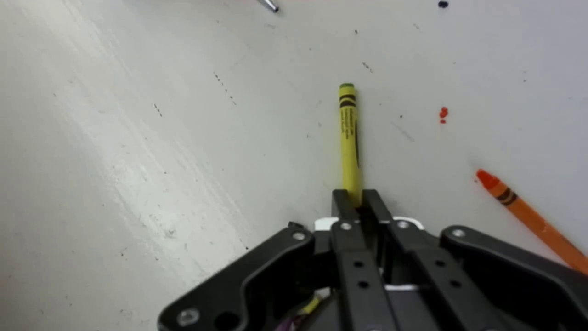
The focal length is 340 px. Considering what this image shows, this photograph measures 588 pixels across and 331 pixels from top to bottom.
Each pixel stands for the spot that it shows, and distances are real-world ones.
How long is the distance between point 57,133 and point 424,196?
0.203 metres

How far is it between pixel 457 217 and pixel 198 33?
0.175 meters

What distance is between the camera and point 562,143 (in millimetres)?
177

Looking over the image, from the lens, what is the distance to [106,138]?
0.614ft

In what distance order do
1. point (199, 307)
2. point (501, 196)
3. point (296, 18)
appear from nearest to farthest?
point (199, 307) < point (501, 196) < point (296, 18)

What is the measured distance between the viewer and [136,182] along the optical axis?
182mm

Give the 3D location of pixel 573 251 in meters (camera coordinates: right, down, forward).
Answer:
(0.134, 0.040, 0.164)

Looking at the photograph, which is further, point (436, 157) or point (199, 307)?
point (436, 157)

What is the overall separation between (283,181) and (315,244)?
60mm

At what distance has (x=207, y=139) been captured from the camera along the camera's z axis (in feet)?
0.605

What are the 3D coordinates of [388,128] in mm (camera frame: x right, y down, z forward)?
(50, -21, 182)

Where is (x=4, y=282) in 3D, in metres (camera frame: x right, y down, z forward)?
(-0.152, 0.060, 0.176)

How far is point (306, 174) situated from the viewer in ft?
0.587

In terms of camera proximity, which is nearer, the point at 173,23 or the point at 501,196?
the point at 501,196

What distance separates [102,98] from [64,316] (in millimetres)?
117

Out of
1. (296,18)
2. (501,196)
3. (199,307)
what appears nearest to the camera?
(199,307)

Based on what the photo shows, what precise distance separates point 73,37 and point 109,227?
115 millimetres

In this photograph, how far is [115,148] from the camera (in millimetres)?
186

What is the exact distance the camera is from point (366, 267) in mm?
96

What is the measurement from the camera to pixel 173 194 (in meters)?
0.180

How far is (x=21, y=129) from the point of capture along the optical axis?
0.622 feet

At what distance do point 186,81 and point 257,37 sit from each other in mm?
47
